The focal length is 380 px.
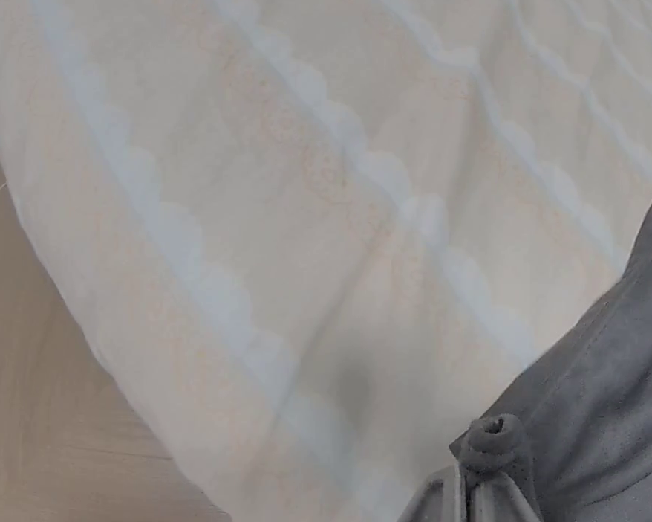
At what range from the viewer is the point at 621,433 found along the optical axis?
0.110 meters

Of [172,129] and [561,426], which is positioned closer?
[561,426]

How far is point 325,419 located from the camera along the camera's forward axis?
12.0 centimetres

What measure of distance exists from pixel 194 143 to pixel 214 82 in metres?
0.031

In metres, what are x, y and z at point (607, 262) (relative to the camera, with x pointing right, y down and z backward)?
(0.129, -0.001, -0.147)

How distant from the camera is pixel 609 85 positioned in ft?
0.631

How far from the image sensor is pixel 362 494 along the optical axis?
113 millimetres

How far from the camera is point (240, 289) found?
133 millimetres

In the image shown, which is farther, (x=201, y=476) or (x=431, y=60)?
(x=431, y=60)

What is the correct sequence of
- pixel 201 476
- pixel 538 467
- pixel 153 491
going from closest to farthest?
pixel 538 467 → pixel 201 476 → pixel 153 491

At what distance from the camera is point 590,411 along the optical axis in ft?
0.374

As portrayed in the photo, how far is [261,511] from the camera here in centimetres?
11.9

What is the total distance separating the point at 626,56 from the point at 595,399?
10.22 inches

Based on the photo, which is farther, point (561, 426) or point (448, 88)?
point (448, 88)

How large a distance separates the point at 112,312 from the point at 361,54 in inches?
5.87

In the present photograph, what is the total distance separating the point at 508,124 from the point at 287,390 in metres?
0.155

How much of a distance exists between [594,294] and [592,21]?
22.7 cm

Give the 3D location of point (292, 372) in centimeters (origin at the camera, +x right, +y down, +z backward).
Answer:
(-1.2, 3.5, -12.5)

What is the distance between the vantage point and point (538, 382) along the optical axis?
12.4 centimetres

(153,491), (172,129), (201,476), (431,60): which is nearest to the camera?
(201,476)

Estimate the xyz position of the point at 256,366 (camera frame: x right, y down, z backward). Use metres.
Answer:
(-0.023, 0.033, -0.126)

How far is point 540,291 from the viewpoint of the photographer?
14.0 cm

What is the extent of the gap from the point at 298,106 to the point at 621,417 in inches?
7.21
